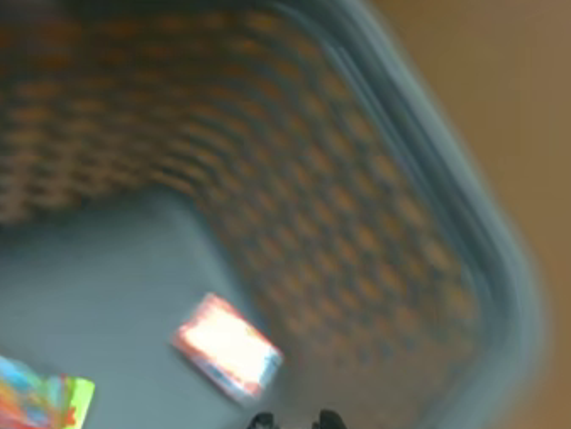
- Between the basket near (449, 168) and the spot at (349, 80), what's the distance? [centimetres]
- approximately 8.3 cm
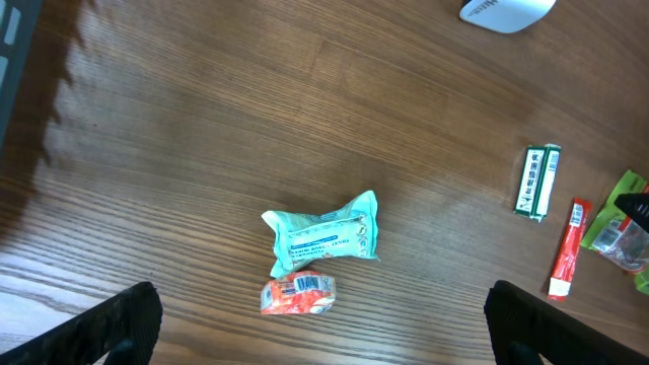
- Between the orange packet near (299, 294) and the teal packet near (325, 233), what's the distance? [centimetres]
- approximately 6.6 cm
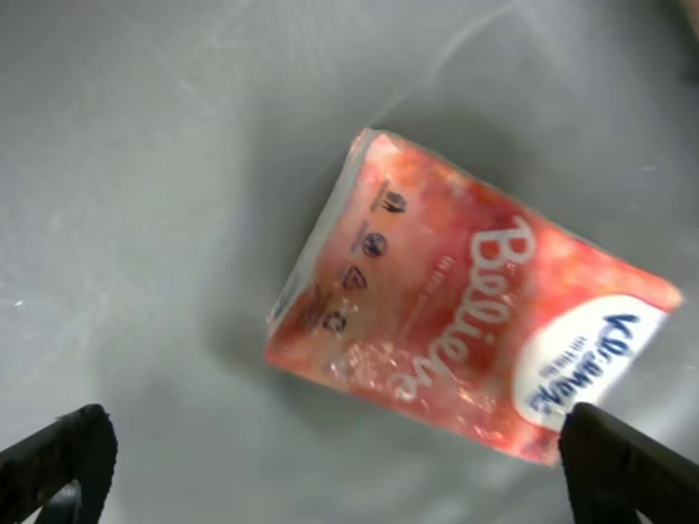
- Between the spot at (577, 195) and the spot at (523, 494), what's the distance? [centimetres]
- approximately 10.3 cm
